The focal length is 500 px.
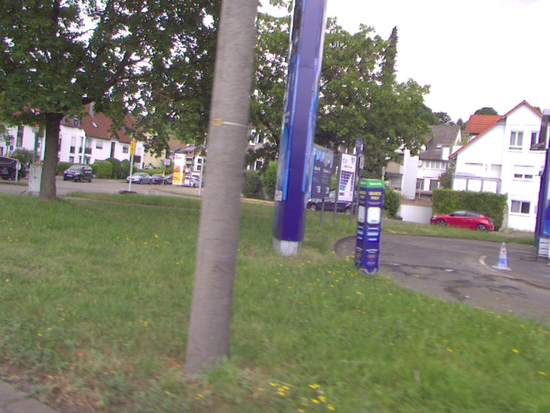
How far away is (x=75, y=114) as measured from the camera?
37.2 ft

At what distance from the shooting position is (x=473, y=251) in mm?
14519

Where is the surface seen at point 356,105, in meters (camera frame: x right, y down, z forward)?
(3.56, -4.23, 21.34)

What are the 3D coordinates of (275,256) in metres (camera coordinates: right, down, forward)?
(0.02, 0.85, 8.84)

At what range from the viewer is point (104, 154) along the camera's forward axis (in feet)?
255

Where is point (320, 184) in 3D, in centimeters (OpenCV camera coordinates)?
(138, -63, 1480)

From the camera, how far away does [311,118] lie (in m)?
8.77

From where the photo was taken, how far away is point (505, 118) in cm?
4016

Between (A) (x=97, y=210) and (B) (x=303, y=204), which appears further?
(A) (x=97, y=210)

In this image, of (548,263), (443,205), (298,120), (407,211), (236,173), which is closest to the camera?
(236,173)

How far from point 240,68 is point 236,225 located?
1.04 m

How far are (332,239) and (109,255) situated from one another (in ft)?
22.9

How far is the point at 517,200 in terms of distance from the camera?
39135mm

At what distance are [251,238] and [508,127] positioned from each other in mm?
34875

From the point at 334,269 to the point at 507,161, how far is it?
36991 millimetres

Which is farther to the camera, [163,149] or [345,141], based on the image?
[345,141]

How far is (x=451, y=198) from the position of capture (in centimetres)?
3515

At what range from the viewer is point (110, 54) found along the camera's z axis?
57.2 feet

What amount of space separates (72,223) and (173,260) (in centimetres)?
377

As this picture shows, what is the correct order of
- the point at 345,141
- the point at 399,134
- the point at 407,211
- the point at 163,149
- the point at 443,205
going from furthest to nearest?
the point at 407,211, the point at 443,205, the point at 399,134, the point at 345,141, the point at 163,149

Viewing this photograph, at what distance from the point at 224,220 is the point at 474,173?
4187 cm

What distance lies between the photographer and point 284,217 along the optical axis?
882 centimetres
